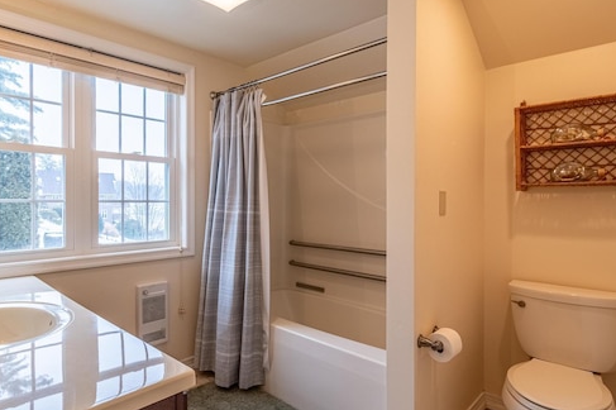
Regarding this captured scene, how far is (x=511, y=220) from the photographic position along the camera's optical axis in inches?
87.1

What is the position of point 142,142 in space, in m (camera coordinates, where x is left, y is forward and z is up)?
(1.13, 2.40, 0.42)

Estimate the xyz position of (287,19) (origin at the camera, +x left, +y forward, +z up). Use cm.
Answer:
(13, 215, 107)

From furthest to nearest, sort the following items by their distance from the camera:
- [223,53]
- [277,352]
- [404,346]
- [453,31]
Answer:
1. [223,53]
2. [277,352]
3. [453,31]
4. [404,346]

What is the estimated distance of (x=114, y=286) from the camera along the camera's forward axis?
216 centimetres

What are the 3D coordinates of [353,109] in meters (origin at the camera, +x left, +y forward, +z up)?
(-0.34, 2.87, 0.73)

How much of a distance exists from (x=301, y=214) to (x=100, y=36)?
1.95 meters

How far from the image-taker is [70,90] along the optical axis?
2.06m

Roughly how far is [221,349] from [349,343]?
855 mm

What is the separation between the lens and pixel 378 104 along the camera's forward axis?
2.71m

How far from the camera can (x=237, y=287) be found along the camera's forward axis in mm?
2287

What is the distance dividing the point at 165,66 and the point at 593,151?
2.51m

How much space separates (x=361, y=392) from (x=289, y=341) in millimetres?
522

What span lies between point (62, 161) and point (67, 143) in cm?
11

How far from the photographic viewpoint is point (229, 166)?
2400 mm

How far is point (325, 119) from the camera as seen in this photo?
9.98ft

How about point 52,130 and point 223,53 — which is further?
point 223,53

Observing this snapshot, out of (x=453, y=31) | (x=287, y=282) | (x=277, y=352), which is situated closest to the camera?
(x=453, y=31)

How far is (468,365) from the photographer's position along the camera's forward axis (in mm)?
2095

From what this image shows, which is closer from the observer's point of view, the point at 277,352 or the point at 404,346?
the point at 404,346

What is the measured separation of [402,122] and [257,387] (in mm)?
1832

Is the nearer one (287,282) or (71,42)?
(71,42)

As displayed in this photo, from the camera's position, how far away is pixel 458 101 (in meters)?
1.94
